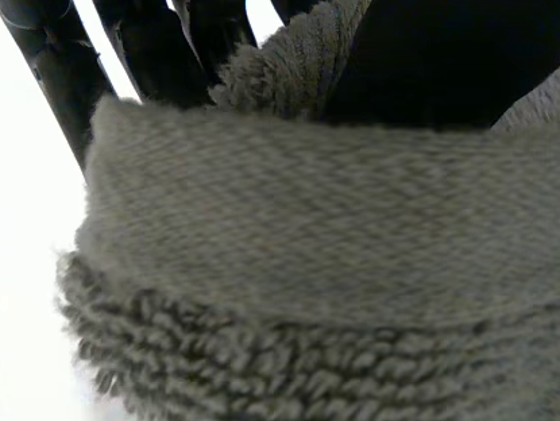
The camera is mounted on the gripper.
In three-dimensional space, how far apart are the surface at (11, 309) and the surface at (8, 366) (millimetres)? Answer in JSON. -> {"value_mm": 21}
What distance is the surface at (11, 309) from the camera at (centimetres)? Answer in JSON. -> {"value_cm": 17.4}
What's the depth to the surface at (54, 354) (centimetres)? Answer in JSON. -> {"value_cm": 15.8}
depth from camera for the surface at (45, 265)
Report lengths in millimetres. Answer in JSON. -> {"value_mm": 182}
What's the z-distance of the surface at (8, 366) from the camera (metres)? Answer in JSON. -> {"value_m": 0.160}
